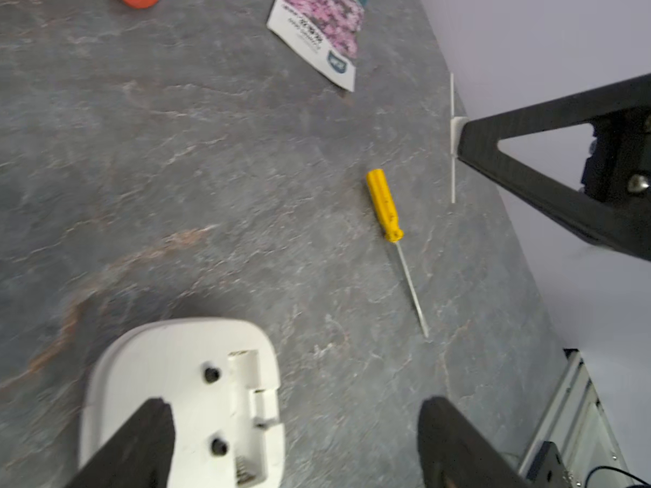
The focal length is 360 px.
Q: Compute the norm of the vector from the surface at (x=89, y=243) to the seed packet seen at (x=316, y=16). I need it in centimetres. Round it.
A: 32 centimetres
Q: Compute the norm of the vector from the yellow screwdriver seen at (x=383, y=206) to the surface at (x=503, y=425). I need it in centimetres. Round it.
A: 26 centimetres
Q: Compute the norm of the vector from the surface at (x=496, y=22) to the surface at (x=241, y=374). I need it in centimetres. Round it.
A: 63 centimetres
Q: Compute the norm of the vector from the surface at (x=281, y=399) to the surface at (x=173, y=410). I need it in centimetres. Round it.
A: 10 centimetres
